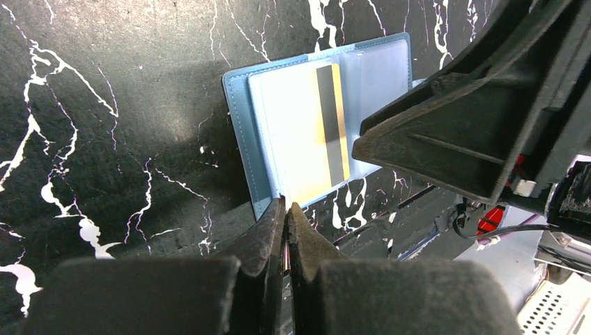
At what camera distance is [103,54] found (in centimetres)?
13.7

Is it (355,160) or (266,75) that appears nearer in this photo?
(266,75)

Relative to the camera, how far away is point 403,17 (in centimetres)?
23.5

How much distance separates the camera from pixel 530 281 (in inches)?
25.94

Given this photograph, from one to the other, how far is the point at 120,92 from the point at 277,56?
3.54 inches

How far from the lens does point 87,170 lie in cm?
14.5

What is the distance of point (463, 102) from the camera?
0.15 meters

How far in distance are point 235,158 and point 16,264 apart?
4.62 inches

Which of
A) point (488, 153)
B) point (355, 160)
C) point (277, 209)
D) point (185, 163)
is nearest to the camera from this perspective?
point (277, 209)

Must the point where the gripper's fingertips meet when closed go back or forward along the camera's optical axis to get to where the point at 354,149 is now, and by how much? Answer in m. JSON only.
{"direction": "forward", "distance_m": 0.037}

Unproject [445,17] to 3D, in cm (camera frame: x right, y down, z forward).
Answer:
(13.8, -13.5, 26.3)

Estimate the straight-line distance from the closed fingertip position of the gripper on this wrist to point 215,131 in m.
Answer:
0.06

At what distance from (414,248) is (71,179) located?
0.33 metres

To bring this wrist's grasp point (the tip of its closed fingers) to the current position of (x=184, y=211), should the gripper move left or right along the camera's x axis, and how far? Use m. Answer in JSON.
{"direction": "left", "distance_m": 0.060}

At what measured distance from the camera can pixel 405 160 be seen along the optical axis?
176mm

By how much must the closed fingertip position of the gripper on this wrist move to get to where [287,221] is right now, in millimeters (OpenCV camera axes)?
(1, 4, -20)

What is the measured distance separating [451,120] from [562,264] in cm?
70.3

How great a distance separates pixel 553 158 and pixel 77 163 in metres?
0.23

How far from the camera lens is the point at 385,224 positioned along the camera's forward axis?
11.69 inches

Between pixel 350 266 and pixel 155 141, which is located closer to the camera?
pixel 350 266

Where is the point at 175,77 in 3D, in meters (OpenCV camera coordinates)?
(-0.059, -0.048, 0.156)

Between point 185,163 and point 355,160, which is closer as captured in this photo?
point 185,163

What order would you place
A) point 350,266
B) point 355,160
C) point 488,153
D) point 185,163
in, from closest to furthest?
point 350,266, point 488,153, point 185,163, point 355,160

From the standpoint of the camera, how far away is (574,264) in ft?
1.97

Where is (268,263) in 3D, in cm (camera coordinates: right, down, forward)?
(-0.5, 2.3, 7.5)

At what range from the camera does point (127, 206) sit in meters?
0.16

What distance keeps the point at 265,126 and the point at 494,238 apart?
1.473 ft
